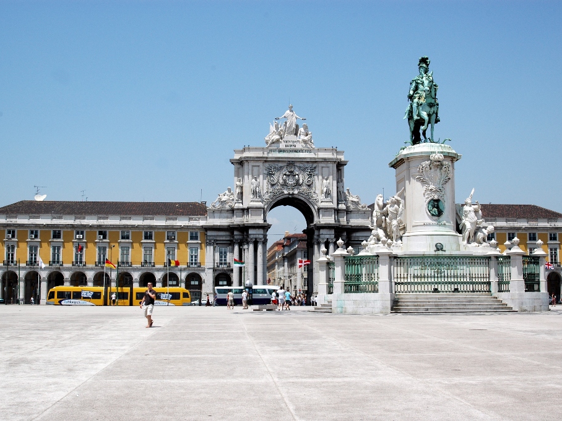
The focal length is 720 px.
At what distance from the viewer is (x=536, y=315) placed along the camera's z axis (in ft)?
77.6

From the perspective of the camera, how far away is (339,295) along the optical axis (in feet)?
88.3

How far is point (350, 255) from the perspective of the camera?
1112 inches

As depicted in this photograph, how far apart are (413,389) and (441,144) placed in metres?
20.1

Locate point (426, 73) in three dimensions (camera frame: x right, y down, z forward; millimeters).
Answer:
(5687, -5361, 28118)

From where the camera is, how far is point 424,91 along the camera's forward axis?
2762 cm

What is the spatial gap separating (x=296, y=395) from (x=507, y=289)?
20152mm

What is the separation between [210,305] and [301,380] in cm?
6607

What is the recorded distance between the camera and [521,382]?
846cm

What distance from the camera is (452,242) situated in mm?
26419

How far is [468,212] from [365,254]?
13.9 ft

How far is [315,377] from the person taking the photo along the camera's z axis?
8995 mm

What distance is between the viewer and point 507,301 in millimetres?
25681

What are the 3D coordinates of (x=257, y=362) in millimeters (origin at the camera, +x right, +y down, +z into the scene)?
(-340, 2230, 10537)

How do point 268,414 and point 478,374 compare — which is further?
point 478,374

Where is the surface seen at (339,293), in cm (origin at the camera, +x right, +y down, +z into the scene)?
(219, 314, 2702)

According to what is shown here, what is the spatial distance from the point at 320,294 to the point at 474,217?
7.83m

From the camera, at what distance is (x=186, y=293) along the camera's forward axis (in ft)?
238

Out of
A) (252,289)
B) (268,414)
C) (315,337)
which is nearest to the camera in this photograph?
(268,414)

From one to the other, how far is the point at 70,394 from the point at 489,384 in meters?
4.72

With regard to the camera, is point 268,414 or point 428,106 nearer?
point 268,414

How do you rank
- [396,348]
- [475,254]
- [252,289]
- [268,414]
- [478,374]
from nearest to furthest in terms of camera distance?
[268,414]
[478,374]
[396,348]
[475,254]
[252,289]
